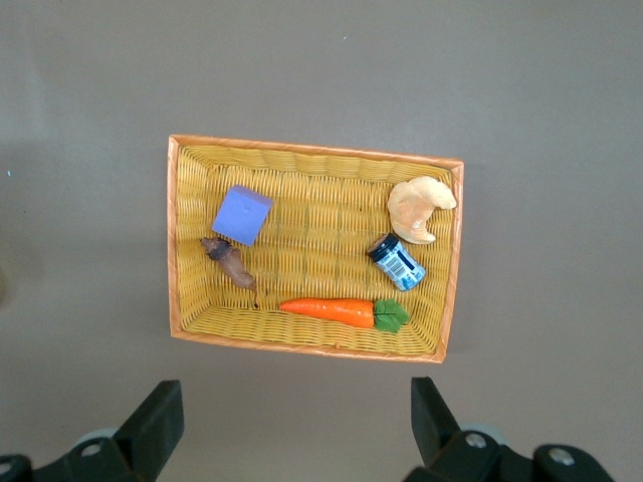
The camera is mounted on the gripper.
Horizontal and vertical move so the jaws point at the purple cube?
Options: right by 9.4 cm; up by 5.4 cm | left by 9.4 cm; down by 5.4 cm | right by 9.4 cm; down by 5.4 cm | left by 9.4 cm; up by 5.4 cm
left by 9.4 cm; up by 5.4 cm
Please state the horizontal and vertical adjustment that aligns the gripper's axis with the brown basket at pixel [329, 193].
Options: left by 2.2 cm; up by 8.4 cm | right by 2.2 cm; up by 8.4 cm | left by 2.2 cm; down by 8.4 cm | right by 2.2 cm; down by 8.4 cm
right by 2.2 cm; up by 8.4 cm
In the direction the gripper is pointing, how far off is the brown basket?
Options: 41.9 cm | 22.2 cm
41.9 cm
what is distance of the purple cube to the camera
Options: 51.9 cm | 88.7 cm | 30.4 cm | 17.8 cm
51.9 cm
